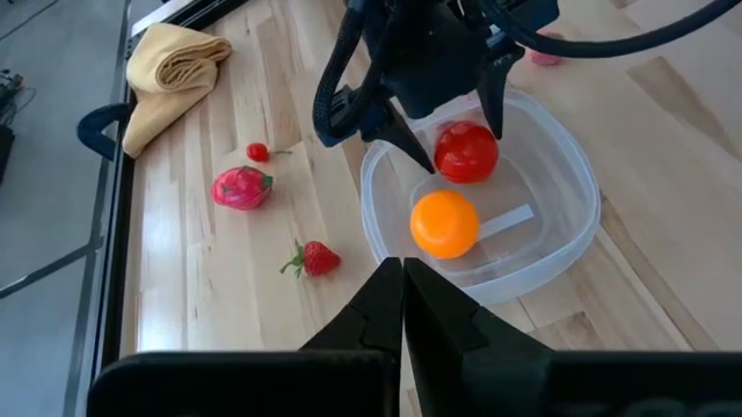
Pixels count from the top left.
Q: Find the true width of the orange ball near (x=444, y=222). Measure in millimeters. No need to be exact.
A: 53
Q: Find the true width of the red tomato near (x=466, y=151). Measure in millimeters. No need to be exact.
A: 51
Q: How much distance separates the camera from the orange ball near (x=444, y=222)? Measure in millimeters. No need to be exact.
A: 282
